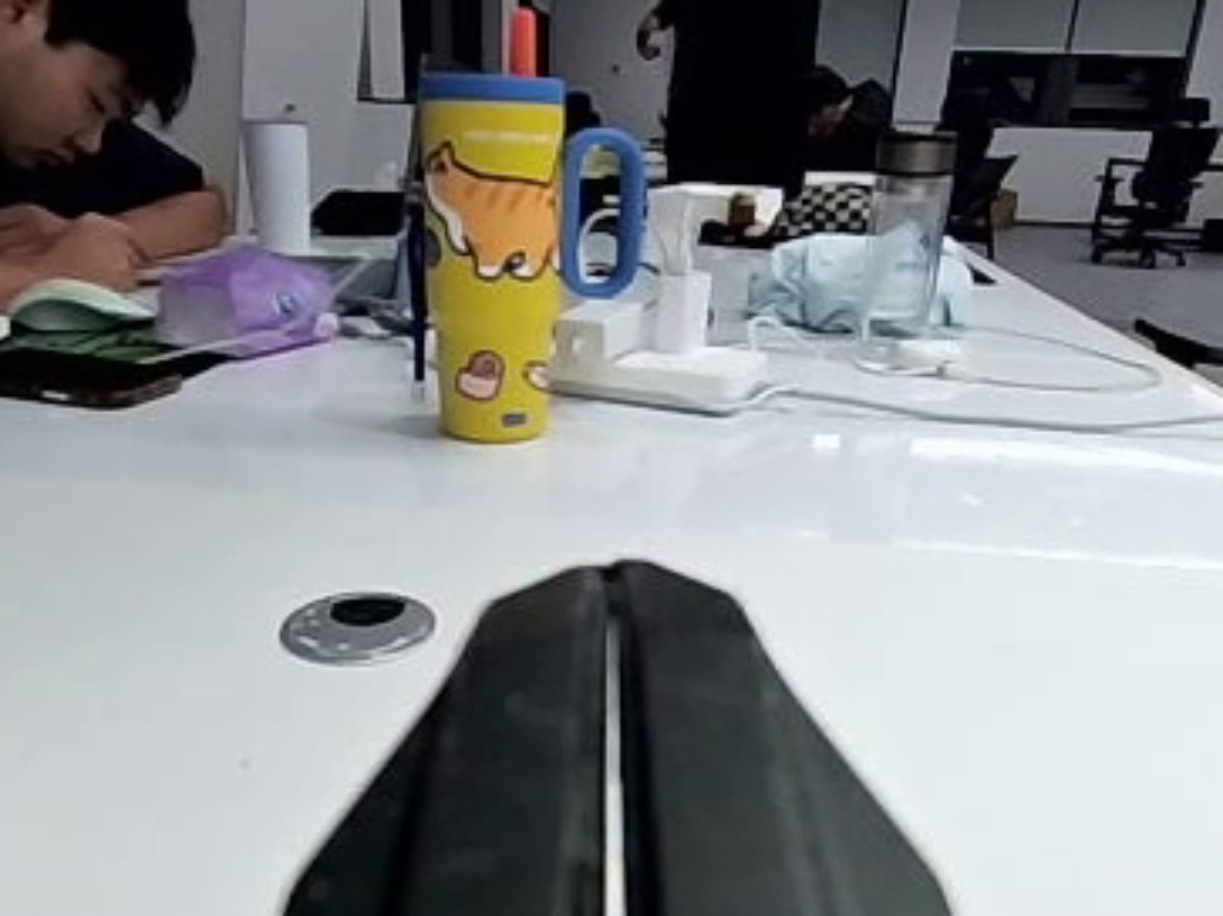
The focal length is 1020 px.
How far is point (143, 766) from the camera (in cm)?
30.5
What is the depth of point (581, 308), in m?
0.728
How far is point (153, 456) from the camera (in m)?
0.590
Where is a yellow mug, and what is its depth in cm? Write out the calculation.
Position in the image: (503, 163)
Edge pixels: (532, 79), (532, 436)
Apparent span = 436 - 79 = 357 px
Physical span ≈ 20.3 cm
Depth = focal length * physical span / apparent span = 1020 * 20.3 / 357 = 58.0 cm
